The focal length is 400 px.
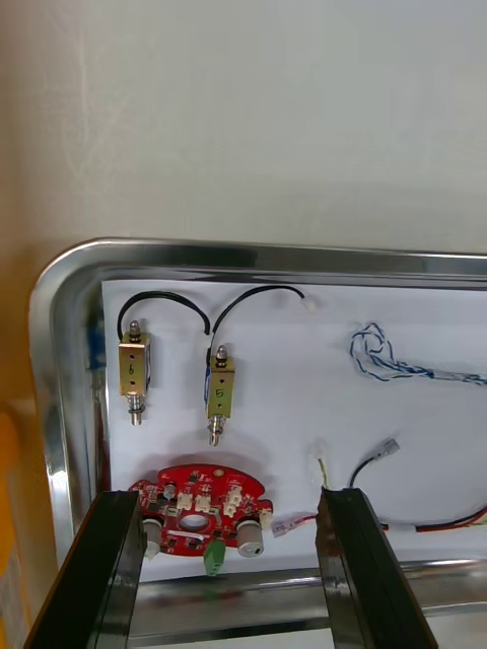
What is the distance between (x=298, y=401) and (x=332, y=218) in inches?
4.17

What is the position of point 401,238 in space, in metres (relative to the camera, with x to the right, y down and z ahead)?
(0.090, -0.041, 0.213)

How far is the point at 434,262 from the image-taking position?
0.19 metres

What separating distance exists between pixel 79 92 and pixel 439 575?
384mm

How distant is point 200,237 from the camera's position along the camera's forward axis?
198mm

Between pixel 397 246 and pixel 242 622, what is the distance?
0.837 feet

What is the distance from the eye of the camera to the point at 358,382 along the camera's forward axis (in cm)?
23.8

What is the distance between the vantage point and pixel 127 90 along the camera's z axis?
0.17 metres

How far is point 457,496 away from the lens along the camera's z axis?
28.2 cm

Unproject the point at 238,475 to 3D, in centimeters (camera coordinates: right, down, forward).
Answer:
(0.3, 9.3, 23.0)

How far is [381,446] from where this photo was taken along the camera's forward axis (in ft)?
0.84

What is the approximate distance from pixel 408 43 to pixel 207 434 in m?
0.23

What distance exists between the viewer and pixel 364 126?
0.629 ft

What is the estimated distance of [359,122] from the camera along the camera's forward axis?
191 mm

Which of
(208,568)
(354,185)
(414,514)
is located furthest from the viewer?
(414,514)

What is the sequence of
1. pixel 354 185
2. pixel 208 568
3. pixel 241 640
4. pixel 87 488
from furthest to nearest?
pixel 241 640 > pixel 208 568 > pixel 87 488 > pixel 354 185

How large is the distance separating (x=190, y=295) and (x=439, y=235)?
139 millimetres

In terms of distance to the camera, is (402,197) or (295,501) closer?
(402,197)

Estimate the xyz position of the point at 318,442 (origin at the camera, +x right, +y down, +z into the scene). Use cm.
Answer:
(5.2, 8.0, 24.8)

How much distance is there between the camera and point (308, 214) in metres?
0.20

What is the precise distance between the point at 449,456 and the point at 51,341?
0.26 metres

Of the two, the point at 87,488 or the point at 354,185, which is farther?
the point at 87,488

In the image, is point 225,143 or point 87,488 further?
point 87,488
